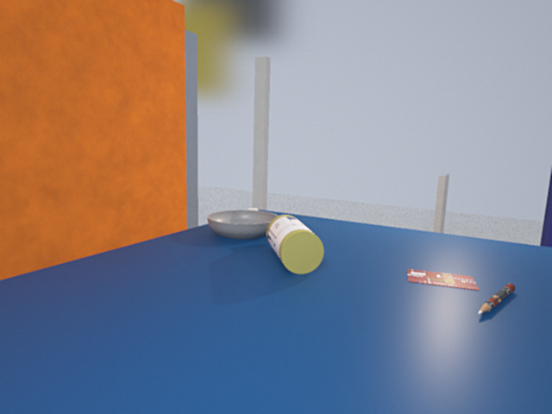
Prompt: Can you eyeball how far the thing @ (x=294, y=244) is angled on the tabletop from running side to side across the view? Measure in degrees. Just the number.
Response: 79

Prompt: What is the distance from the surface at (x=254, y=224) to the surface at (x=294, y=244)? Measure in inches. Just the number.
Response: 7.0

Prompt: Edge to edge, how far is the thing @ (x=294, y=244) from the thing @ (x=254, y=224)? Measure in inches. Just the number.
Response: 0.6

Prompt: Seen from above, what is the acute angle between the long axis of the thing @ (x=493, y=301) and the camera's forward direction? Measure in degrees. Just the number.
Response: 45

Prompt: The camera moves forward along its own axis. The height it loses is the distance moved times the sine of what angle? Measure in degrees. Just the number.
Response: 10

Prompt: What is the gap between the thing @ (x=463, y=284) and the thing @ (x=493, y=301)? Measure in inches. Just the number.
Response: 0.9

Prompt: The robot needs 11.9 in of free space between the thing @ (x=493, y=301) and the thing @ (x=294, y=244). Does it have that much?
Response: no

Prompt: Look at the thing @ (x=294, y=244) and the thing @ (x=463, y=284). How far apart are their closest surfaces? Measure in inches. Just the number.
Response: 4.6

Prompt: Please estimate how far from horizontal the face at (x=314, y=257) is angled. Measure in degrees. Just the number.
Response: 90

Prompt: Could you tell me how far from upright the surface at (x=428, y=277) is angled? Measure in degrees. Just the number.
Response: 90

